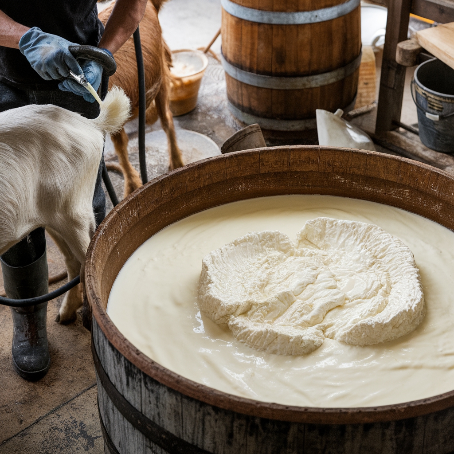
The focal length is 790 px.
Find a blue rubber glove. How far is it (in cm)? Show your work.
Pixel: (48, 54)
Edge pixels: (22, 35), (78, 74)
Size in the image = sqrt((78 - 22)^2 + (74 - 35)^2) = 68 px
True size: about 18.8 cm
Depth = focal length * true size / size in the image = 790 * 18.8 / 68 = 218.4 cm
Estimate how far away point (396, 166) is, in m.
2.290
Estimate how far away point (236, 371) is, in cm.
196.3
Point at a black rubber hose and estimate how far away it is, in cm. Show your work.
Pixel: (142, 107)
Edge pixels: (137, 26), (144, 183)
Size in the image = sqrt((144 - 137)^2 + (183 - 26)^2) = 157 px
True size: about 54.7 cm
Depth = focal length * true size / size in the image = 790 * 54.7 / 157 = 275.2 cm
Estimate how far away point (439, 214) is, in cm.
227.3
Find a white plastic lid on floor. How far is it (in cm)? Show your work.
Pixel: (185, 142)
Edge pixels: (129, 154), (216, 145)
Size in the image = sqrt((216 - 129)^2 + (154 - 145)^2) = 87 px
True size: about 39.5 cm
Depth = focal length * true size / size in the image = 790 * 39.5 / 87 = 358.7 cm
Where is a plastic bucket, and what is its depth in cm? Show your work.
Pixel: (186, 79)
Edge pixels: (180, 115), (191, 50)
Size in the image = sqrt((191 - 180)^2 + (115 - 50)^2) = 66 px
True size: about 31.5 cm
Depth = focal length * true size / size in the image = 790 * 31.5 / 66 = 377.0 cm
